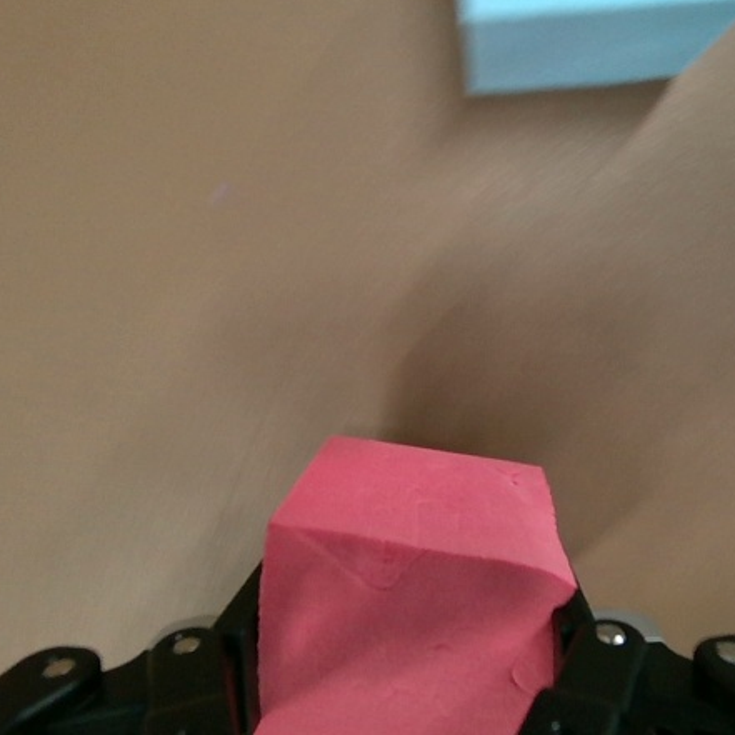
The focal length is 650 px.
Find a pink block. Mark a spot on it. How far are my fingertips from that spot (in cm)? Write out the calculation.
Where the fingertips would meet: at (414, 572), depth ≈ 16.4 cm
Pink block: at (417, 577), depth ≈ 12.2 cm
Ahead = object depth - fingertip depth = 12.2 - 16.4 = -4.2 cm
Right of the fingertips ≈ 0.3 cm
Down from the fingertips ≈ -1.4 cm
Straight-line distance = sqrt(ahead^2 + right^2 + down^2) = sqrt((-4.2)^2 + 0.3^2 + (-1.4)^2) = 4.4 cm
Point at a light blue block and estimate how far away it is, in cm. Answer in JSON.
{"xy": [559, 10], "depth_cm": 12.9}
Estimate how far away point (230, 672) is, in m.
0.112
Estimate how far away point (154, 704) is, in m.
0.091
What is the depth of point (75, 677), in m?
0.102
